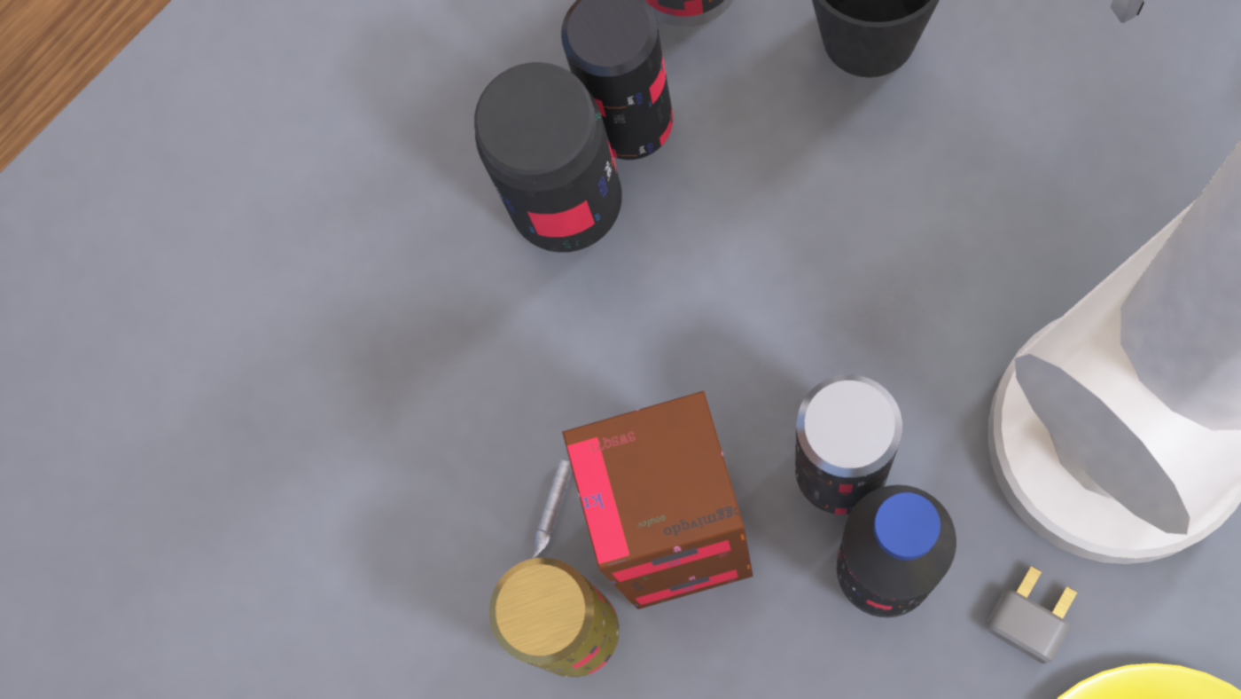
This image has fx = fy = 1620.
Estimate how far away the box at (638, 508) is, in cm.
74.5
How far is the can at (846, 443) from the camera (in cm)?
81.0
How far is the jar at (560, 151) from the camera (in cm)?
88.8
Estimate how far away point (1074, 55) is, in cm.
99.0
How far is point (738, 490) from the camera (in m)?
0.945
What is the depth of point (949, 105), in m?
0.990
